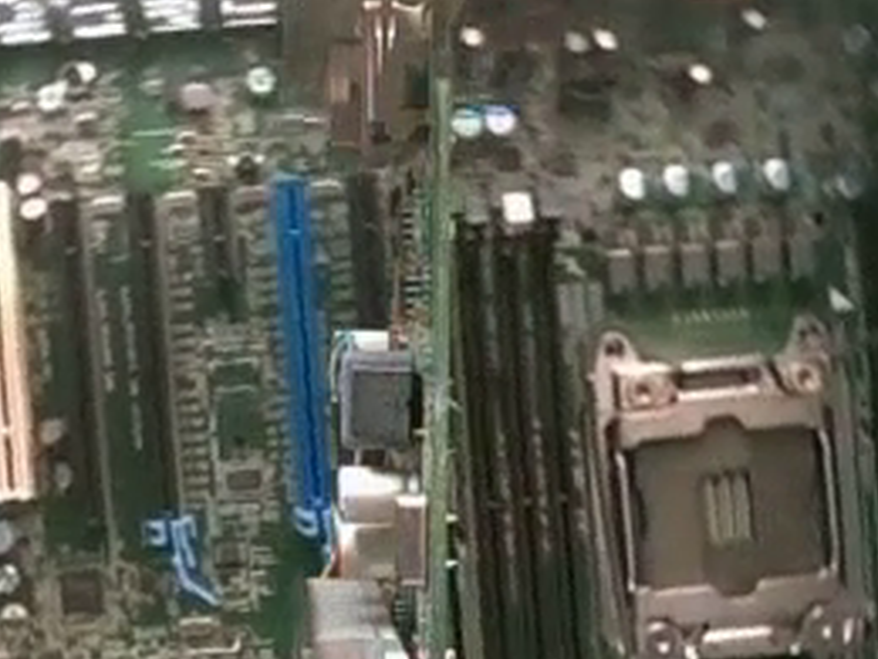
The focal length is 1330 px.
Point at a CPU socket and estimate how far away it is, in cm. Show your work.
Position in the image: (720, 569)
Opposite edges: (605, 515), (840, 491)
Apparent size = √((840 - 605)² + (515 - 491)²) = 236 px
True size ≈ 6.8 cm
Depth = focal length · true size / apparent size = 1330 · 6.8 / 236 = 38.3 cm
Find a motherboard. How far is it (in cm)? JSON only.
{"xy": [720, 207], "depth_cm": 37.6}
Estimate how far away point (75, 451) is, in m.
0.370
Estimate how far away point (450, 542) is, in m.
0.373
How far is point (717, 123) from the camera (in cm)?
37.7
